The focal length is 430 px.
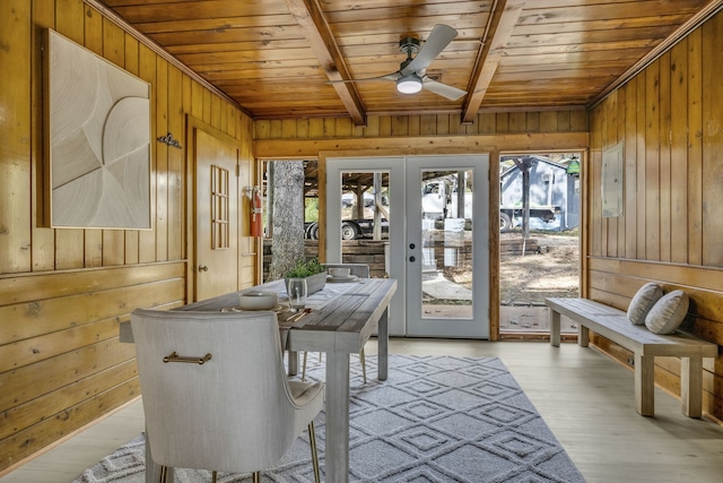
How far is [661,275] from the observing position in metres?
3.07

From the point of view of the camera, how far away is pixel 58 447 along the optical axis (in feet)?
7.22

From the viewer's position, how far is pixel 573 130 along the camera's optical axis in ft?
14.6

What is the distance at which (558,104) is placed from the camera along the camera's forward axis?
172 inches

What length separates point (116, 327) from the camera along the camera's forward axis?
268 centimetres

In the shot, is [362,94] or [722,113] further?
[362,94]

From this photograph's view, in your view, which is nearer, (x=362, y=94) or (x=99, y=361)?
(x=99, y=361)

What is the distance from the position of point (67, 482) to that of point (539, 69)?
156 inches

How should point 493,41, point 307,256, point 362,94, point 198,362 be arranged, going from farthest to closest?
point 307,256 > point 362,94 > point 493,41 > point 198,362

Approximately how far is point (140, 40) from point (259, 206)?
2066 millimetres

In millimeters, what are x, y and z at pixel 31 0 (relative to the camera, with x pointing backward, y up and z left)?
(-2074, 1153, 1583)

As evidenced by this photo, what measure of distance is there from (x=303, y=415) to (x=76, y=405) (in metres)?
1.67

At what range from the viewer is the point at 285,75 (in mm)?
3623

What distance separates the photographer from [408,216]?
15.3ft

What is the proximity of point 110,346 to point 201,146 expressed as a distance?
176 centimetres

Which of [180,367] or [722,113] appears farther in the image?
[722,113]

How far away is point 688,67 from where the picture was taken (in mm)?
2793

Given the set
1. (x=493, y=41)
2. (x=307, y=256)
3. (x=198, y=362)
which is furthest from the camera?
(x=307, y=256)

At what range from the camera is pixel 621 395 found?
9.67 ft

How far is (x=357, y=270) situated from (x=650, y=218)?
226 centimetres

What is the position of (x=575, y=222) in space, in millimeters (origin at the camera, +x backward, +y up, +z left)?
(-9789, 434, -4841)

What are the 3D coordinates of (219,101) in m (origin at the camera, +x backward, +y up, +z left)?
(-4.04, 1.31, 1.32)

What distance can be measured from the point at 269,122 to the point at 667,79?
364 centimetres
